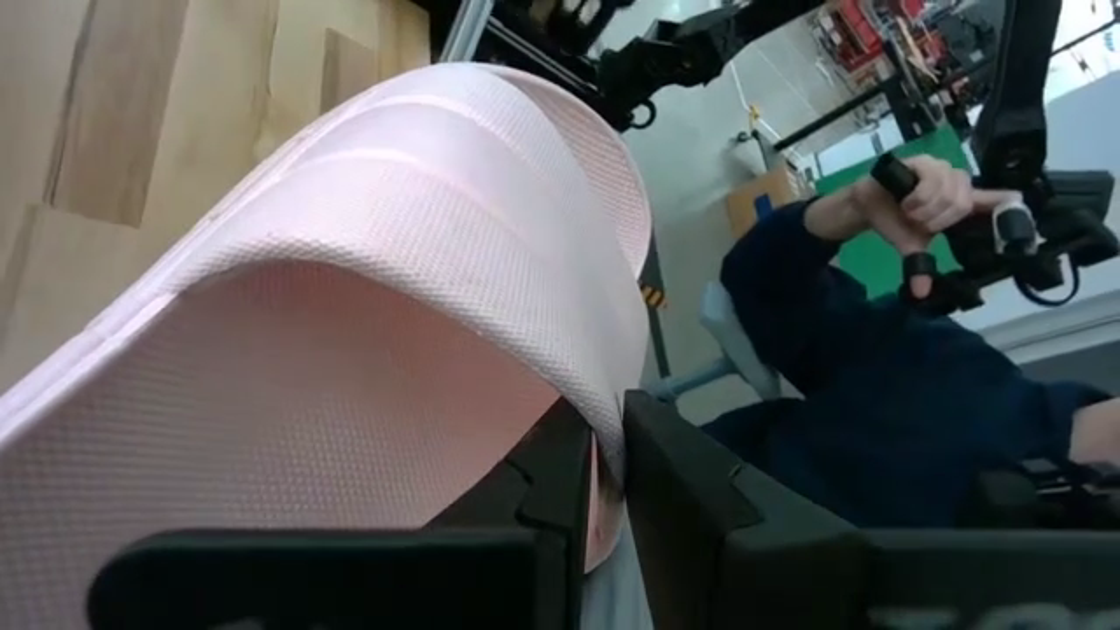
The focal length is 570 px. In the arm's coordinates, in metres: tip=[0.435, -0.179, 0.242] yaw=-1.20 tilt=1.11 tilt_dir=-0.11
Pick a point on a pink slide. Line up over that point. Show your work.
Pink slide: pixel (336, 352)
Spot straight below the gripper: (434, 490)
Gap right in the picture ≈ -0.036 m
Gap up in the picture ≈ 0.025 m
Picture right, in the arm's axes = (cos(yaw), sin(yaw)) = (cos(-1.20), sin(-1.20)) = (0.362, -0.932)
Picture up, in the arm's axes = (-sin(yaw), cos(yaw)) = (0.932, 0.362)
Move = gap right × picture right + gap up × picture up = -0.036 × (0.362, -0.932) + 0.025 × (0.932, 0.362) = (0.010, 0.043) m
New position = tip + move = (0.435, -0.179) + (0.010, 0.043) = (0.445, -0.136) m
Distance to move = √(0.010² + 0.043²) = 0.044 m
Lined up before moving (within 0.02 m)? 0.044 ≥ 0.02, so no
